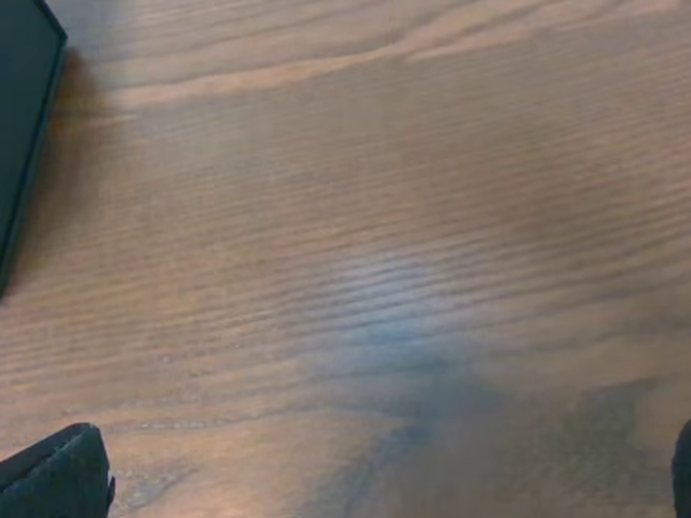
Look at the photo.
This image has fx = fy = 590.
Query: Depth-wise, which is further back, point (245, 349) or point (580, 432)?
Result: point (245, 349)
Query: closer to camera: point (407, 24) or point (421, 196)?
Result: point (421, 196)
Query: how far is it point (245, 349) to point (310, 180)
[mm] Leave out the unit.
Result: 81
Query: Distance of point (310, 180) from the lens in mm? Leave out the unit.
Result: 259
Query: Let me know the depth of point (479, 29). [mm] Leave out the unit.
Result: 296
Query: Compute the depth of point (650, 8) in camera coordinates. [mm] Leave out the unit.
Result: 284
